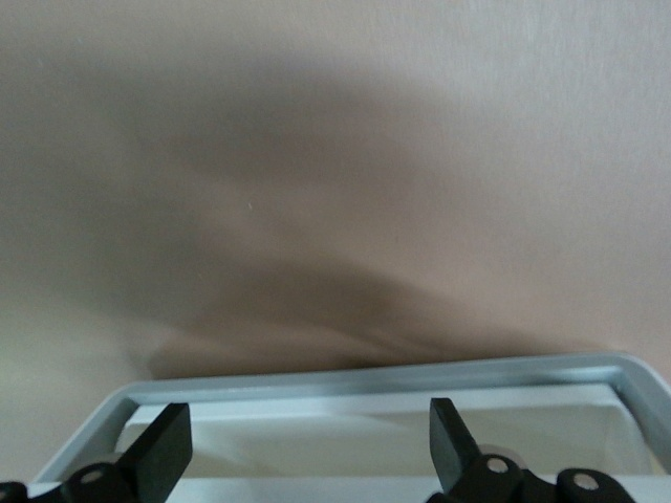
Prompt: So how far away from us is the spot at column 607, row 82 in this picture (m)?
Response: Close to 0.144 meters.

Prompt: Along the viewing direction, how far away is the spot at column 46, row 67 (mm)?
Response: I'd say 171 millimeters.

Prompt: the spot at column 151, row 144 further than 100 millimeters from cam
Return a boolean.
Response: true

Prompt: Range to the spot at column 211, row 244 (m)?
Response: Close to 0.198 meters.

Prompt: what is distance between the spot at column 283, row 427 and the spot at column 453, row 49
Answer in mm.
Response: Somewhere around 184 millimeters.

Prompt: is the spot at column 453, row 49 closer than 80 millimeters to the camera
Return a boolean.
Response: false

